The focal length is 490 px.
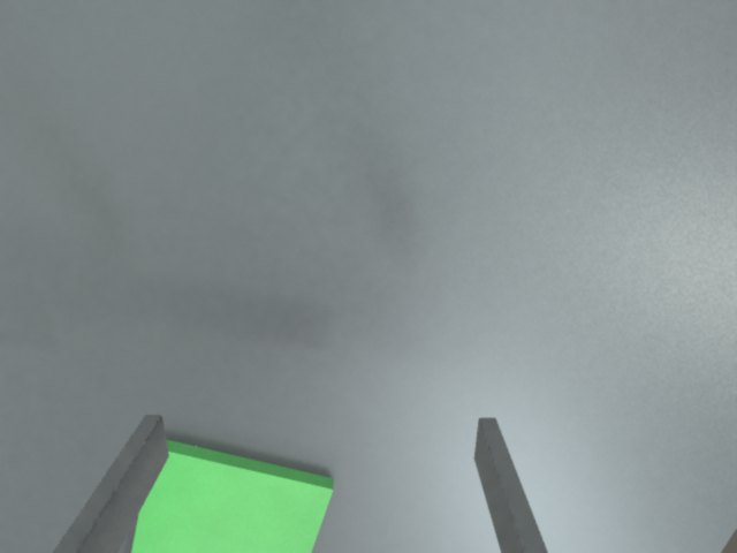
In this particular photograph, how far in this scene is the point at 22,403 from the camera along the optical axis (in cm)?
15.7

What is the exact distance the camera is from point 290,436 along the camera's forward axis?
16.3 centimetres

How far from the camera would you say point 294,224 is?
0.456ft

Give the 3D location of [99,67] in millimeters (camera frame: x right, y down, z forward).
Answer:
(-69, -54, 125)

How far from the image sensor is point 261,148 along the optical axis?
132 mm

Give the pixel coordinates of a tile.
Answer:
[230,506]

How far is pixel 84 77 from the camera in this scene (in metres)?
0.126

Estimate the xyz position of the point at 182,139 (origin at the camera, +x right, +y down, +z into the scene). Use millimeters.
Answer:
(-50, -37, 131)

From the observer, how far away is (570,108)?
13.0 cm

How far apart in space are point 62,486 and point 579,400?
0.178m

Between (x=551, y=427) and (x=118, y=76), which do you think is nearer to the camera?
(x=118, y=76)

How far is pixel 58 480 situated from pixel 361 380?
0.365 feet

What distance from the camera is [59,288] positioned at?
144mm

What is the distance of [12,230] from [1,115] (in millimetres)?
31

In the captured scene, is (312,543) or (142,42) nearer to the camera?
(142,42)

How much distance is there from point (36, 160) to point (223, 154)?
0.167 ft

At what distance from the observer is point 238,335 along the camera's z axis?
0.493ft

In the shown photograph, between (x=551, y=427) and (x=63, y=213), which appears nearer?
(x=63, y=213)
